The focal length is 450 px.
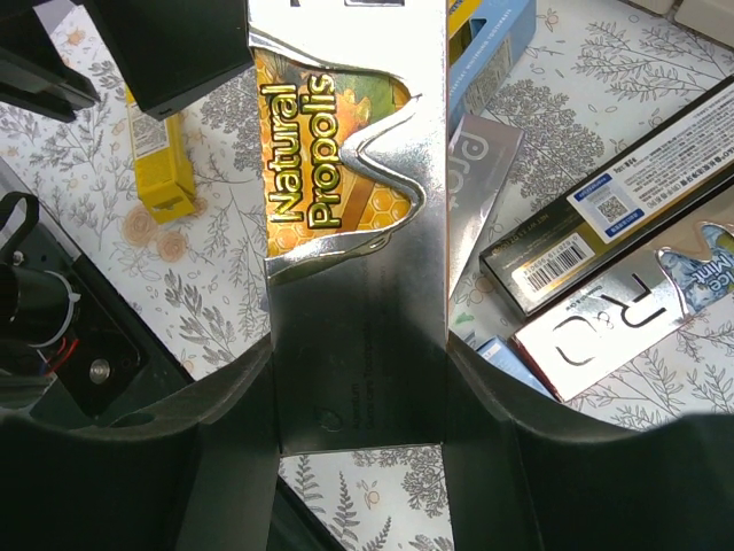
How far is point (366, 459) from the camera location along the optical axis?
307 millimetres

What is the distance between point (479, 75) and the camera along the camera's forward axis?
30.3 centimetres

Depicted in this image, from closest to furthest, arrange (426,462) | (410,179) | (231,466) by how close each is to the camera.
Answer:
1. (231,466)
2. (410,179)
3. (426,462)

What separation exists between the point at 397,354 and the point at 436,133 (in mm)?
55

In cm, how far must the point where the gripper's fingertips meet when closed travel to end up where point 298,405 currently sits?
3.8

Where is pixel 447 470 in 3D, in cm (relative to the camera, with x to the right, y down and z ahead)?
(2.2, 5.1, 12.2)

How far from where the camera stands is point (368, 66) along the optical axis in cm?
10.5

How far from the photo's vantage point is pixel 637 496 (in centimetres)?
4.1

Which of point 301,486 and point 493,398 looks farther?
point 301,486

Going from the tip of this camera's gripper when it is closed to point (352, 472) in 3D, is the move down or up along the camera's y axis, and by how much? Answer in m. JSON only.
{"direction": "down", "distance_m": 0.112}

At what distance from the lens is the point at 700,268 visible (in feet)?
0.80

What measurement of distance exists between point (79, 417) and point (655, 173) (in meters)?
0.46

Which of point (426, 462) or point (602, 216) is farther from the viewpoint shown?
point (426, 462)

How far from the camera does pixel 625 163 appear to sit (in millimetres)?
265

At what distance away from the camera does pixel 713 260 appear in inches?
9.56

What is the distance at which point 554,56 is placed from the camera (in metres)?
0.33

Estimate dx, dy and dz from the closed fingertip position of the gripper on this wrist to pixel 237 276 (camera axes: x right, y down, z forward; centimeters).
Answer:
(-10.2, -2.3, 21.1)

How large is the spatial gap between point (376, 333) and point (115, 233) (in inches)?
14.56

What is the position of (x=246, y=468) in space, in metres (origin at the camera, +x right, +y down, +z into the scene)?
(-0.025, 0.038, 0.091)

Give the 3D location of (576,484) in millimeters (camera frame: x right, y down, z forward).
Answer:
(23, 23, 50)

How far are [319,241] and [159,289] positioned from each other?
12.34 inches

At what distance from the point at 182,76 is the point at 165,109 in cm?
1.8

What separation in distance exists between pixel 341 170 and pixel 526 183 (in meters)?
0.24

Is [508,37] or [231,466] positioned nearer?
[231,466]

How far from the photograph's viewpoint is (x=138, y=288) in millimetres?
382

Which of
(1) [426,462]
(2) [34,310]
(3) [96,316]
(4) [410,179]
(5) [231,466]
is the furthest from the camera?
(3) [96,316]

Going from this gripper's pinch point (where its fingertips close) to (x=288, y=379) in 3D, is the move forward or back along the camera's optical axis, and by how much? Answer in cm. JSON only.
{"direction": "back", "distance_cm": 3.3}
